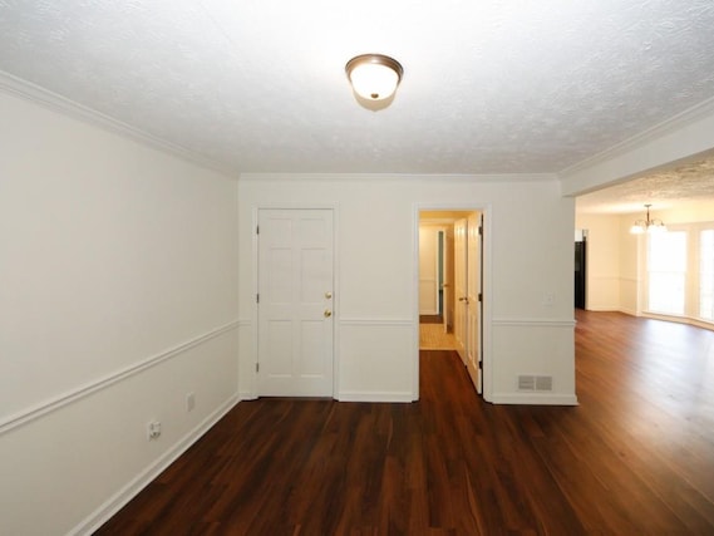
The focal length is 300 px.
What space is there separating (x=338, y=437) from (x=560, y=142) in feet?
9.81

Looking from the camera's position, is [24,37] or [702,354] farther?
[702,354]

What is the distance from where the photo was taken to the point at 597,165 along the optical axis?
2.51 metres

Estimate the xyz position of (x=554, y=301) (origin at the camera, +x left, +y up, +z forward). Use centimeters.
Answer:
(-214, -37, 313)

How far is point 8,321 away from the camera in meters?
1.47

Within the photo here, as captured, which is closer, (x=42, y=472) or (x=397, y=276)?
(x=42, y=472)

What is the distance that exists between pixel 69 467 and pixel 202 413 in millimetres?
1099

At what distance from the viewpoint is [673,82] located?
4.43 ft

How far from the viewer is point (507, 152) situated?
2.39 metres

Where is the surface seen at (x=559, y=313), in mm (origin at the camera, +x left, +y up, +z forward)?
(-2196, -489, 3127)

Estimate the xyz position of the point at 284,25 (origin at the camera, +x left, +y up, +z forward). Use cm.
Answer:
(26, 88, 110)

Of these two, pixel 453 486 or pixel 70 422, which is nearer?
pixel 70 422

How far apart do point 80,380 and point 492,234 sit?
351 centimetres

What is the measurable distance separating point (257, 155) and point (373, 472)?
271 cm

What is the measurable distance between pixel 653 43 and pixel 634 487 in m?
2.64

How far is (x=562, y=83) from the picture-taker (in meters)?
1.39

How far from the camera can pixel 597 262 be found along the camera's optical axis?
7.73 m

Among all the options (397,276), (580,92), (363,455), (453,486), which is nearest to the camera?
(580,92)

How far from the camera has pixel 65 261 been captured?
5.62ft

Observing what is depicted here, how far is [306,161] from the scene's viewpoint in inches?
110

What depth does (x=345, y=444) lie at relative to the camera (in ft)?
8.34

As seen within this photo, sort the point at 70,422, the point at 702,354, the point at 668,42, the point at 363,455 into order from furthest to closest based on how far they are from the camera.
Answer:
the point at 702,354, the point at 363,455, the point at 70,422, the point at 668,42

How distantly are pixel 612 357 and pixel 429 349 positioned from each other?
2758 millimetres
